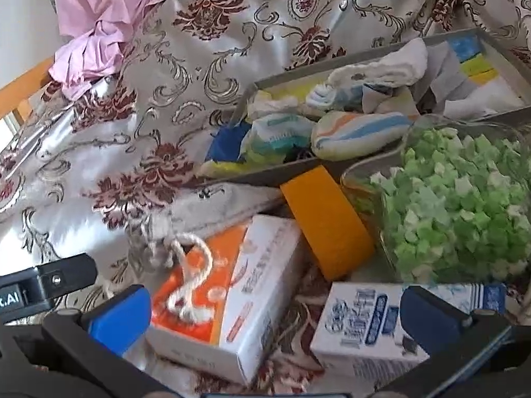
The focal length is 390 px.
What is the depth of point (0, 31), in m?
1.153
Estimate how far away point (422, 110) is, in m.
0.348
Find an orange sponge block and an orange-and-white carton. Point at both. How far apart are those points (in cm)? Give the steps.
Orange sponge block: at (339, 241), depth ≈ 26.5 cm
Orange-and-white carton: at (249, 288), depth ≈ 25.3 cm
Difference in the image plane ≈ 6.8 cm
Depth difference = 26.5 - 25.3 = 1.2 cm
Distance = √(difference in the image plane² + depth difference²) = √(6.8² + 1.2²) = 6.9 cm
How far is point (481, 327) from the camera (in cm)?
7.7
